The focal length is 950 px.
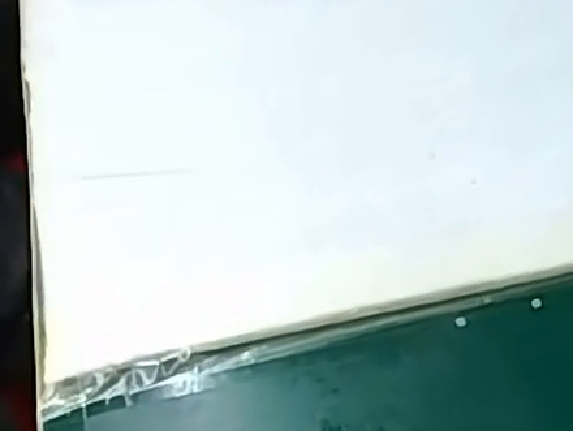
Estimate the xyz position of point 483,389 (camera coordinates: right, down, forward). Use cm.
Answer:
(7.4, 6.6, 36.5)

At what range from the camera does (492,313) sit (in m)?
0.389

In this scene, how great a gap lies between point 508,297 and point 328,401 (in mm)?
91

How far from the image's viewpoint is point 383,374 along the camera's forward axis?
1.197ft

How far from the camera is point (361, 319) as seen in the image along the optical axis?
38.2cm

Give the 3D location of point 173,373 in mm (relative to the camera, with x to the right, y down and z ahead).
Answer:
(-43, 60, 360)

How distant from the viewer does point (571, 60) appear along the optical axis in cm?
55.5

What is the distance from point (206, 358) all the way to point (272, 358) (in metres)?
0.026

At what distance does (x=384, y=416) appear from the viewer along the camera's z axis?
35.2 cm

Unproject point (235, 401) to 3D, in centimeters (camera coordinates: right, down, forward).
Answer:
(-1.9, 7.0, 35.5)

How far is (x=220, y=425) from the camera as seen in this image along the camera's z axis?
347mm

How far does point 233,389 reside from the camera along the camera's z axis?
36.0 cm

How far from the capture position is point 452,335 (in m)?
0.380

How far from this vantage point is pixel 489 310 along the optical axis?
0.389 metres
